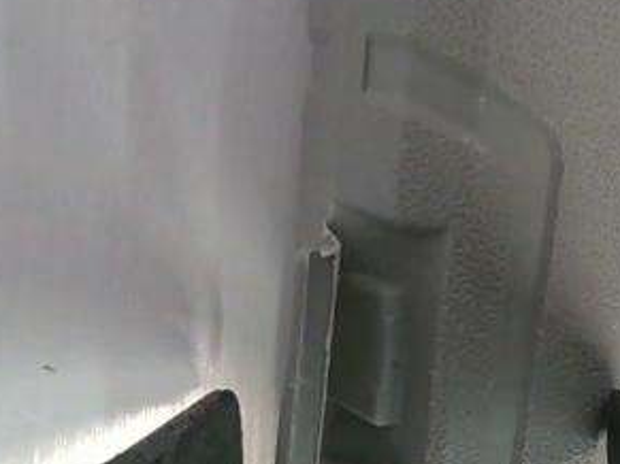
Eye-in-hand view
Tell which is farther away: the surface at [614, 294] or the surface at [167, 362].
Answer: the surface at [167, 362]
The surface at [335, 396] is how far from the camera (centimeters)?
Answer: 13.6 centimetres
Give me the range from the camera to the surface at [516, 273]. Answer in centimeters.
Answer: 12.5 centimetres
